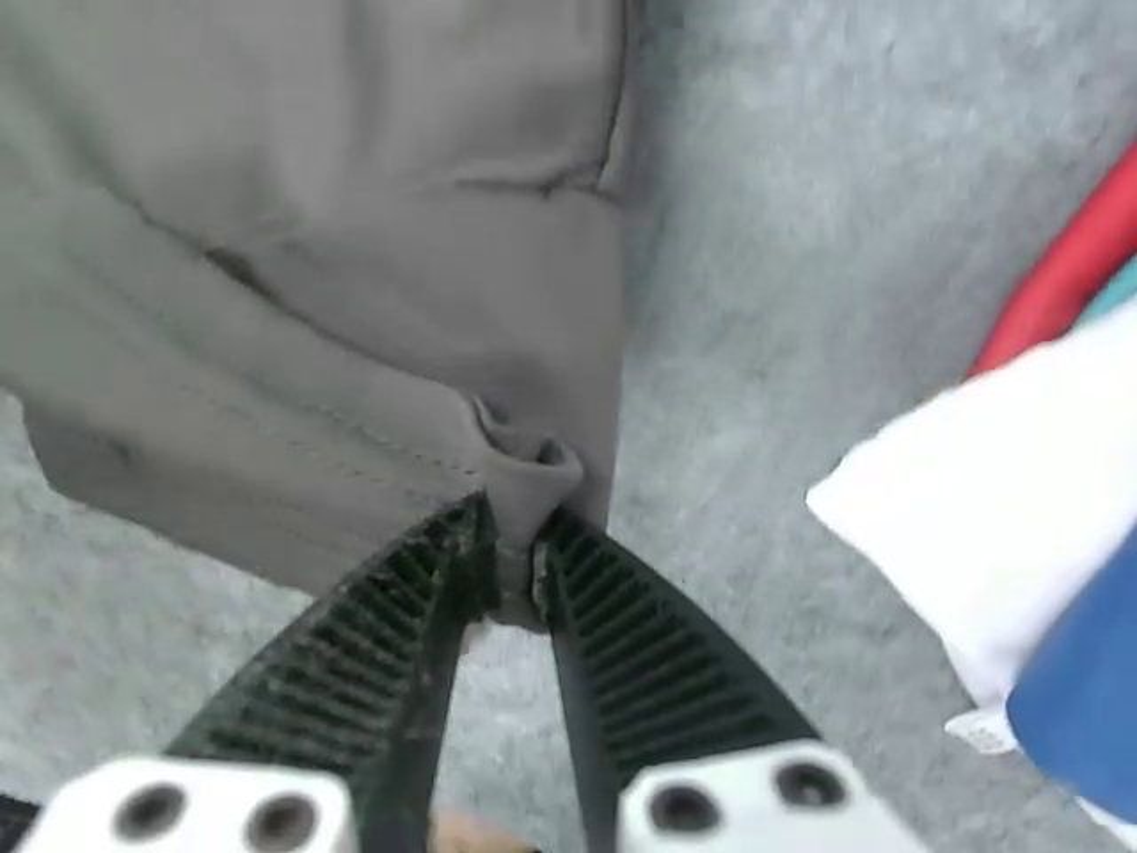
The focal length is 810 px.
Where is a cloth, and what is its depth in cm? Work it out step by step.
Pixel: (1095, 244)
Edges: (1047, 253), (1097, 292)
Size in the image = √((1097 − 1047)² + (292 − 253)²) = 63 px
True size ≈ 1.3 cm
Depth = focal length × true size ÷ size in the image = 810 × 1.3 ÷ 63 = 16.7 cm
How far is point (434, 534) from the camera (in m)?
0.121
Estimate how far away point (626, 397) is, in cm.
18.6
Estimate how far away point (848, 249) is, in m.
0.172
